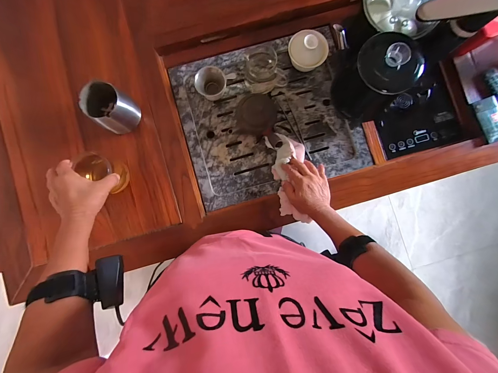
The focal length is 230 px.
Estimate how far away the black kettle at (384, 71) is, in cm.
46.7
